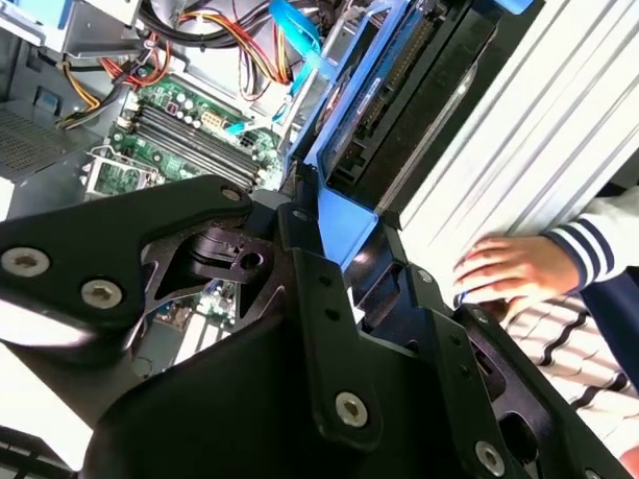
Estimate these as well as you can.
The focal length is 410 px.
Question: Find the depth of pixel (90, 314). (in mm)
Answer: roughly 62 millimeters

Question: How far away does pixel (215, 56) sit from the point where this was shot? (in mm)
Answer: roughly 410 millimeters

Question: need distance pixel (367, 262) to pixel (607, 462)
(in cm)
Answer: roughly 8.2 centimeters

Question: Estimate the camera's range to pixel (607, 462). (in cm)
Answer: roughly 8.4 centimeters

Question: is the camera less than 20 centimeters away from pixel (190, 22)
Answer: no

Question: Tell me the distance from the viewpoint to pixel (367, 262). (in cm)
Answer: roughly 14.4 centimeters

